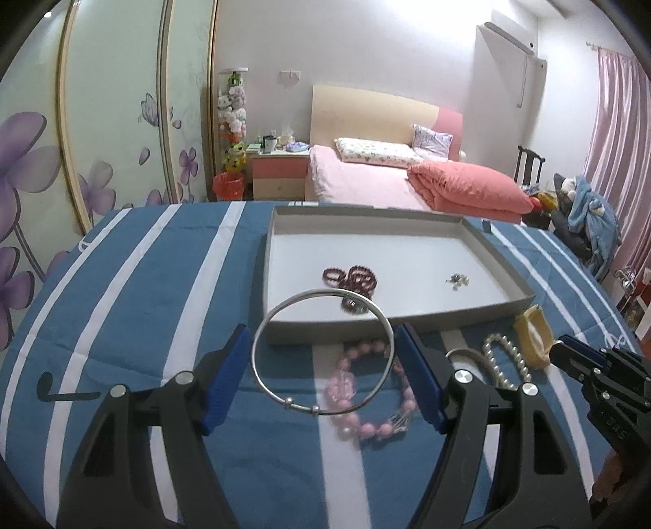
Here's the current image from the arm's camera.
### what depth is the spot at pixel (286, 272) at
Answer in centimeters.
The camera is separated from the spot at pixel (286, 272) by 28.4 cm.

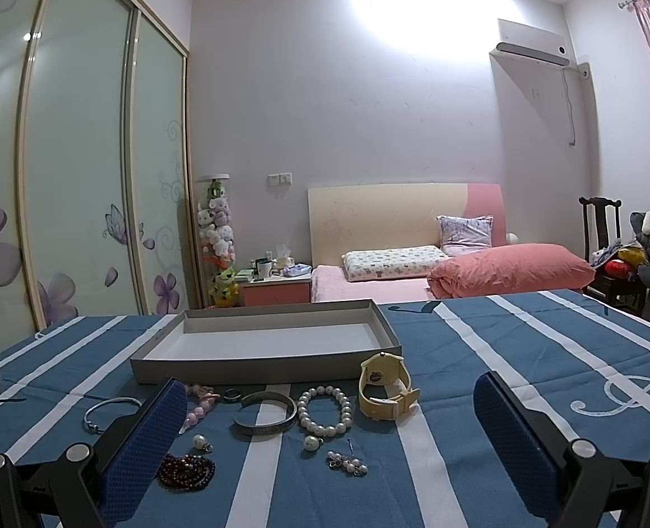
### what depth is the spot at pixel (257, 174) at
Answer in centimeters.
The camera is separated from the spot at pixel (257, 174) by 242.4 cm.

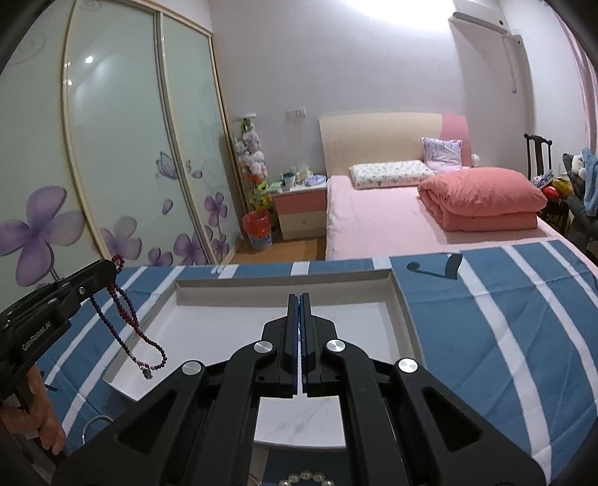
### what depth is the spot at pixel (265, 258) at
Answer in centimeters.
The camera is separated from the spot at pixel (265, 258) by 189.8 cm.

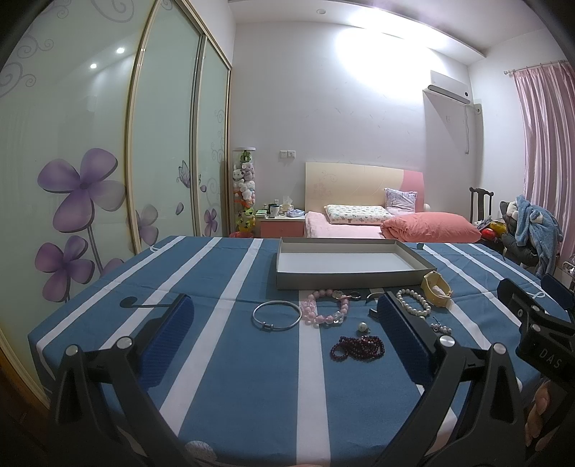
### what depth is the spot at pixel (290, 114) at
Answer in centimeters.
The camera is separated from the spot at pixel (290, 114) by 222.4 cm.

